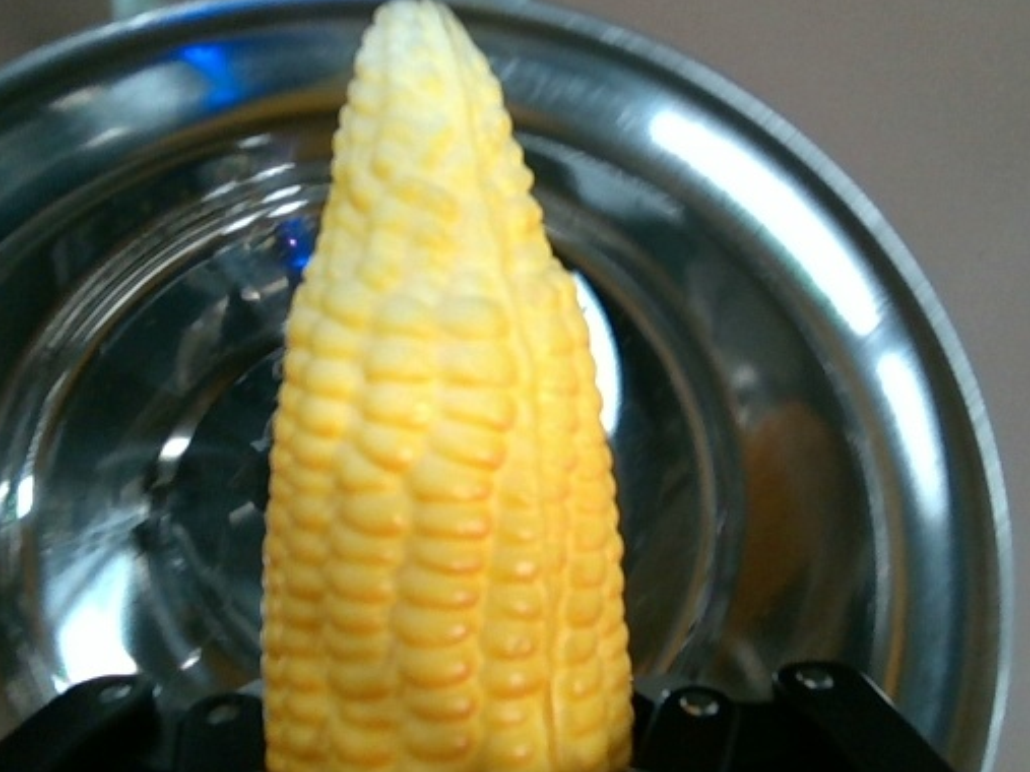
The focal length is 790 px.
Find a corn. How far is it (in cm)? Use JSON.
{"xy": [435, 460], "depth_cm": 8.9}
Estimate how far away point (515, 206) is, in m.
0.10
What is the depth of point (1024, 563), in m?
0.33
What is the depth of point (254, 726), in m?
0.11
